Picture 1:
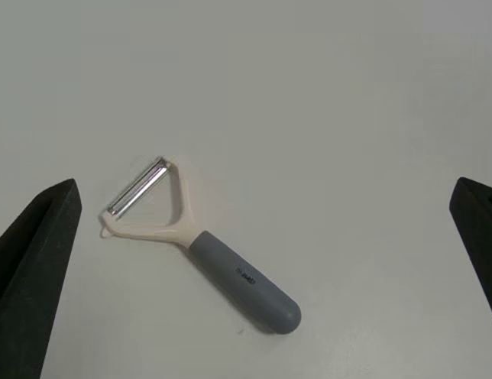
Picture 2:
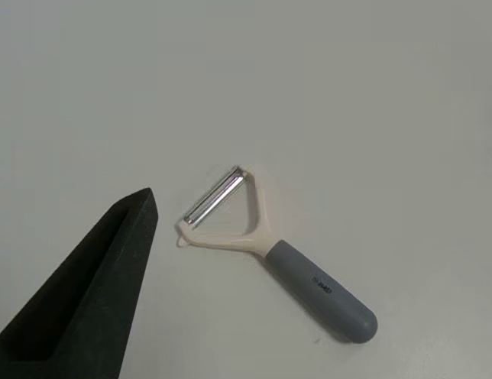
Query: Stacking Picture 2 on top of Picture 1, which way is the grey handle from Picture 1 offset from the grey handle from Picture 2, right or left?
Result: Left
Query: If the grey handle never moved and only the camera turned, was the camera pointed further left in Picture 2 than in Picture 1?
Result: Yes
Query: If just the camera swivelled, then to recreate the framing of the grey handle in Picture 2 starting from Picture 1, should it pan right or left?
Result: Left
